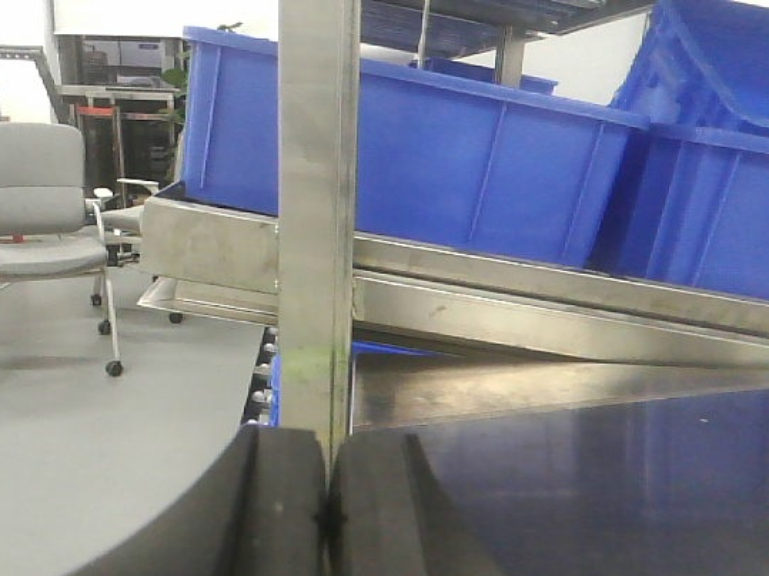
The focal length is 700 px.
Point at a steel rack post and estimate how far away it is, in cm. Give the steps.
Position in the image: (317, 214)
Opposite edges: (278, 233), (353, 233)
Size in the image = 353 - 278 = 75 px
Physical size ≈ 5.9 cm
Distance = focal length * physical size / size in the image = 700 * 5.9 / 75 = 55.1 cm
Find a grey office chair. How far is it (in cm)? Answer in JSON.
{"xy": [23, 214], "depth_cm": 252.0}
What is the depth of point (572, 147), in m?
0.72
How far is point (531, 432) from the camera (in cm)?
51.8
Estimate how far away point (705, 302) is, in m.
0.66
